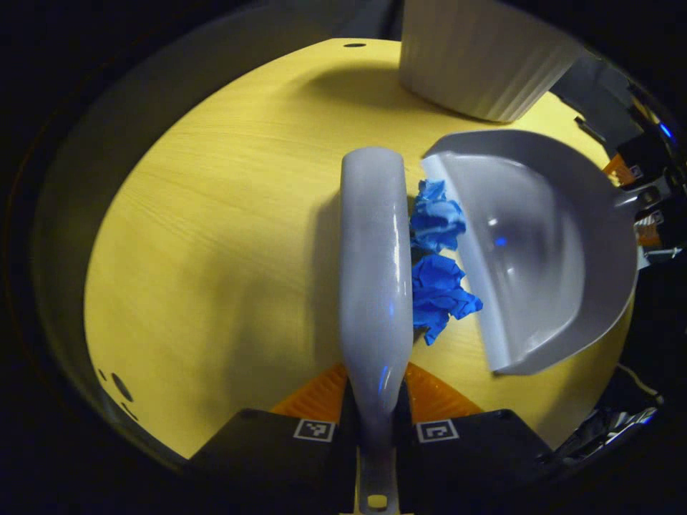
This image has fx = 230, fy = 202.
<question>Along the camera's viewing axis, how much farther is the surface at column 476, row 166 than the small grey plastic broom @ column 375, row 265?</question>
<answer>Roughly 55mm.</answer>
<question>Can you tell if the crumpled dark blue paper wad @ column 439, row 290 is closer to the camera than the surface at column 434, row 353? Write 1 for yes and 0 for no.</question>
<answer>1</answer>
<question>the depth at the surface at column 477, row 184?</question>
<answer>Roughly 162mm.</answer>
